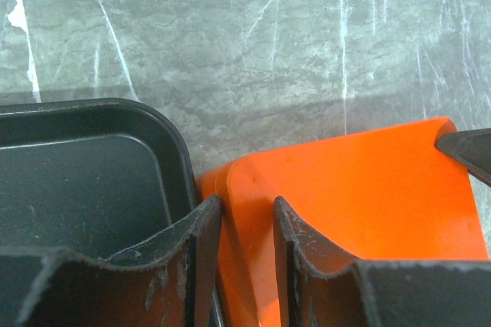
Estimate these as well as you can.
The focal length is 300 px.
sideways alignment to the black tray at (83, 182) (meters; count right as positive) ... -0.095
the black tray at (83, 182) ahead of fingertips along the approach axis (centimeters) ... 1.8
